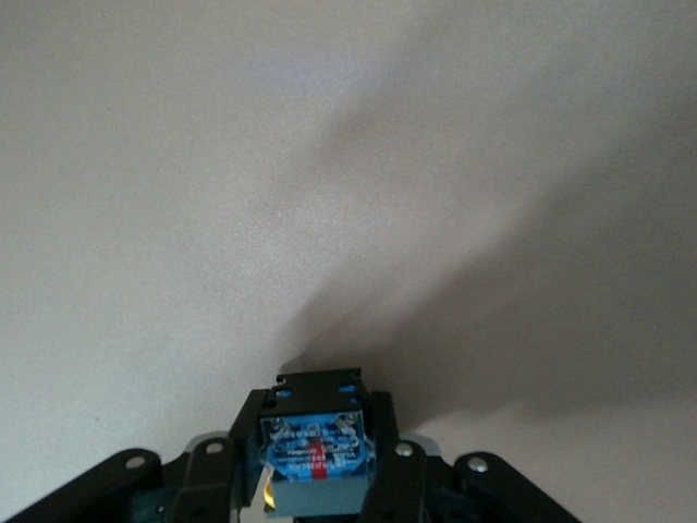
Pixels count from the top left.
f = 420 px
quick check: the surface at (411, 93) or the surface at (56, 96) closer to cam? the surface at (411, 93)
quick check: the surface at (432, 450) or the surface at (521, 39) closer to cam? the surface at (521, 39)
So is the surface at (343, 93) further from the camera than 0.1 m, would you say? (Y/N) Y
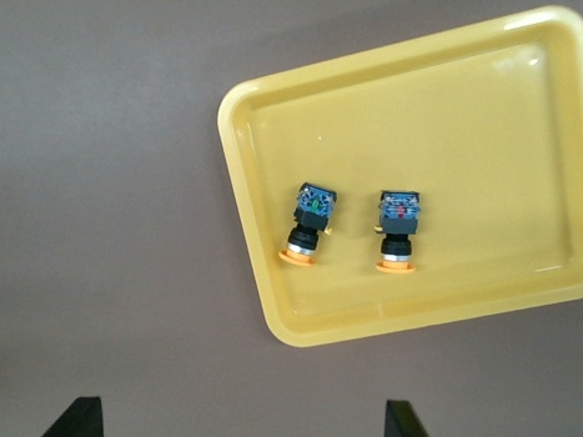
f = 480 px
So is the surface at (199, 58) further from the camera than 0.3 m, would you say? (Y/N) Y
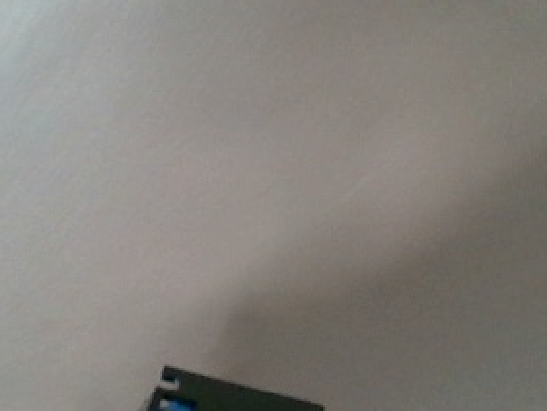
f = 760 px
So is the surface at (191, 178) further from the camera than 0.1 m, would you say? (Y/N) Y
